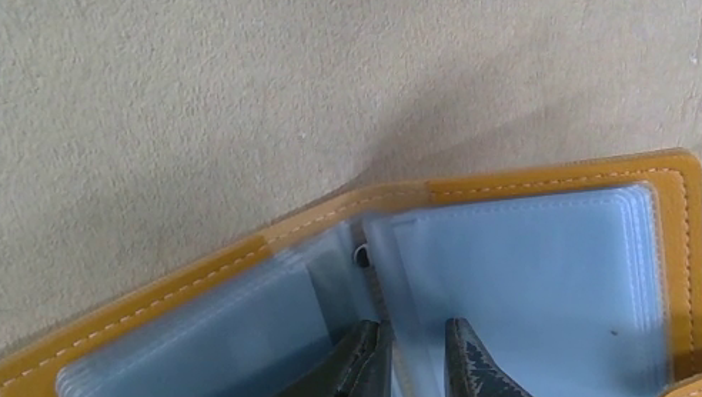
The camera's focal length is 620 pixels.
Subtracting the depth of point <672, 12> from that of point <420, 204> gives -1.7 inches.
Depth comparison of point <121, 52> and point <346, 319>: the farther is point <346, 319>.
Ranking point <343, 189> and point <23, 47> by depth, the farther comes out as point <343, 189>.
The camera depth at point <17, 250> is 4.7 inches.
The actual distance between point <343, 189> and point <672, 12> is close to 5.0 inches.
